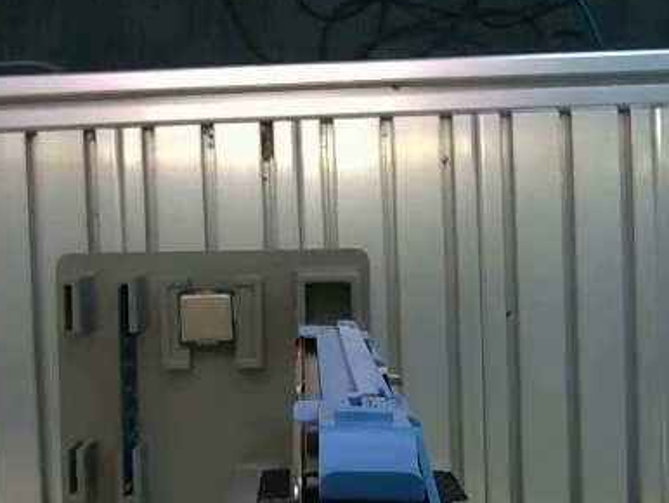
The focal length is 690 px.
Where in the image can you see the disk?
(354,401)

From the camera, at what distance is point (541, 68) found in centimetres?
45.9

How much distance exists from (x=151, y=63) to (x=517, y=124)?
0.977 metres

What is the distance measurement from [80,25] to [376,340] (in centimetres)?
107.5

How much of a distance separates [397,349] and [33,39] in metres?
1.114

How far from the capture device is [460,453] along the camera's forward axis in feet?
1.534

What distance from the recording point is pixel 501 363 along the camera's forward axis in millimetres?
467

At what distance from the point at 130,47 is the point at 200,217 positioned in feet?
3.081

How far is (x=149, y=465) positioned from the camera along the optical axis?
0.456 meters

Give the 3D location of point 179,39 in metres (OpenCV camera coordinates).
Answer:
(-0.293, -0.400, 1.275)

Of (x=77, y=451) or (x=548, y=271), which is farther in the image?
(x=548, y=271)

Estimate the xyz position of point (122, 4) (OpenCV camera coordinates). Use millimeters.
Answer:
(-401, -467, 1270)

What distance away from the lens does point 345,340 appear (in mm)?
212

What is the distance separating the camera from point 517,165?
1.518ft

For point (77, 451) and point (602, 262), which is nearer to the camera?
point (77, 451)

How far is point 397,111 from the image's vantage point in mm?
459

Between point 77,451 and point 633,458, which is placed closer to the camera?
point 77,451

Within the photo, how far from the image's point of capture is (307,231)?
18.10 inches
